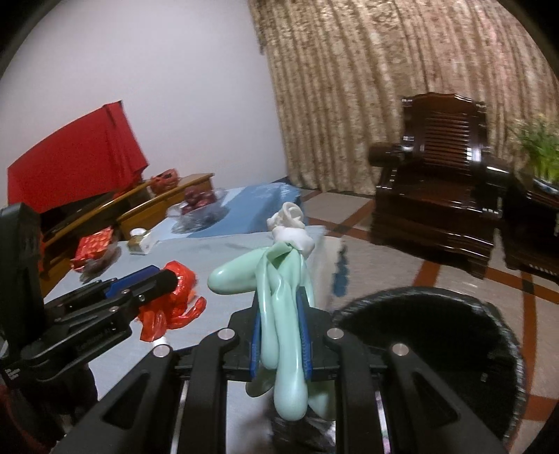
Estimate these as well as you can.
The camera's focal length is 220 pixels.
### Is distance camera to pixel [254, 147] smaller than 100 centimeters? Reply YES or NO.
NO

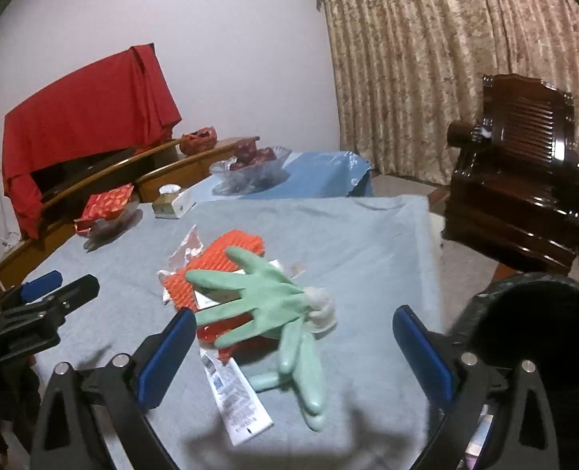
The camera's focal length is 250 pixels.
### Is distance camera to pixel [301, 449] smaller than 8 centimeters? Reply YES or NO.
NO

